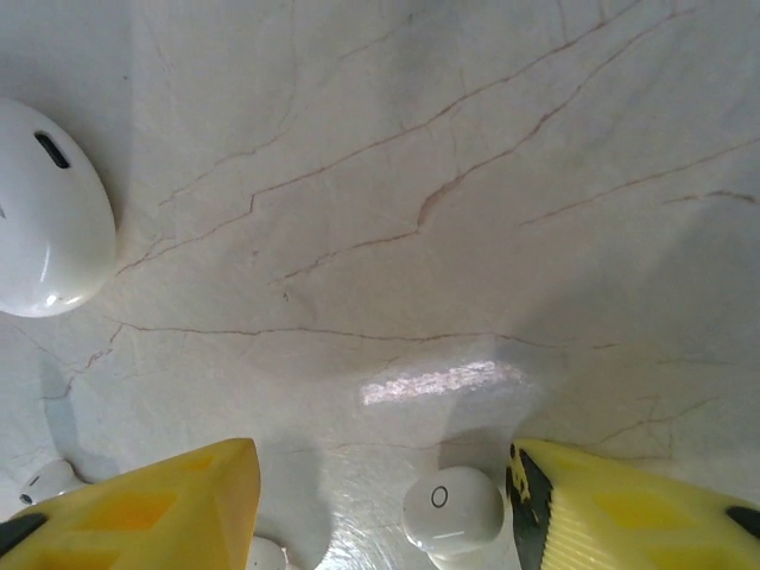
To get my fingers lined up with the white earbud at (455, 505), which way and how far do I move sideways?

15 millimeters to the right.

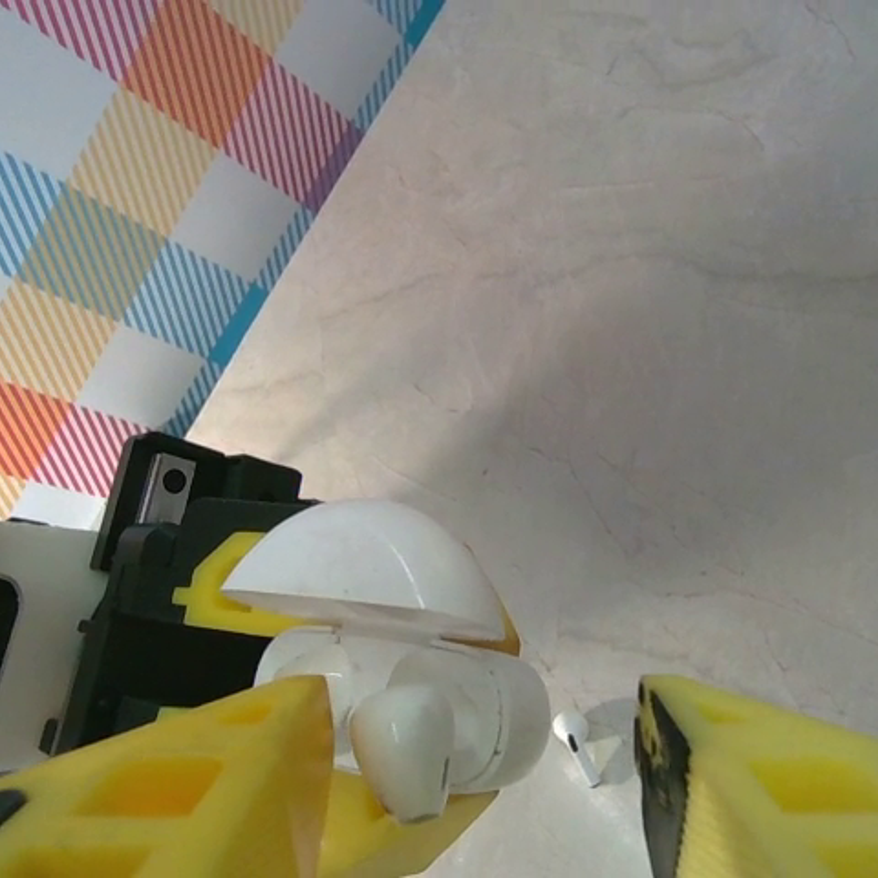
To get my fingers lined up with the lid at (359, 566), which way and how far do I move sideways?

17 millimeters to the left.

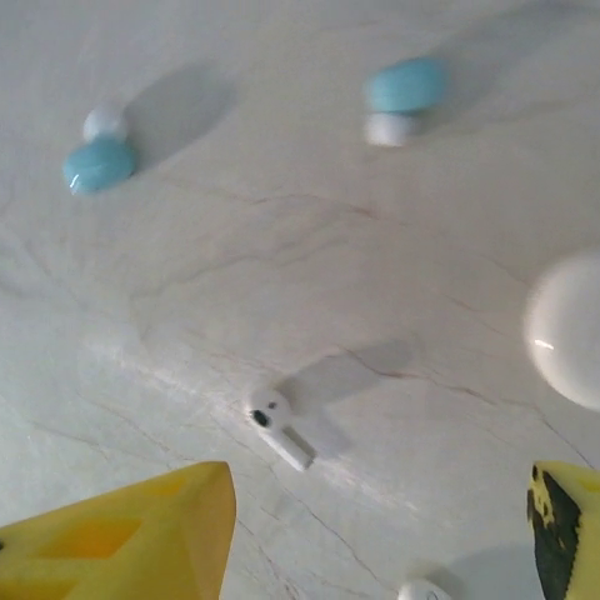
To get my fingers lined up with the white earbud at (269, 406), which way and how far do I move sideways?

35 millimeters to the left.

